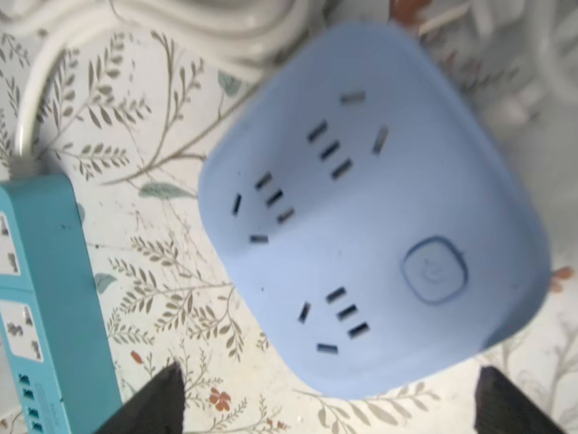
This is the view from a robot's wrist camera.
**what's the forward distance to the teal strip at (37,295) from the fingertips along the gripper's axis
Report lengths in mm.**
For the fingertips to be even with the teal strip at (37,295), the arm must advance 81 mm.

**Tell me whether the teal strip at (37,295) sits left of the fingers. True or false?**
True

**Where does the light-blue square socket block at (377,232) lie vertically with respect to the gripper's line of approach, according to the wrist camera, in mm?**
In the gripper frame, the vertical correction needed to align with the light-blue square socket block at (377,232) is 32 mm up.

**Is the light-blue square socket block at (377,232) on the gripper's right or left side?**
With the gripper as reference, the light-blue square socket block at (377,232) sits to the right.

**what's the forward distance to the light-blue square socket block at (377,232) from the fingertips along the gripper's axis
Report lengths in mm.**
The approach-axis offset between the TCP and the light-blue square socket block at (377,232) is 23 mm.

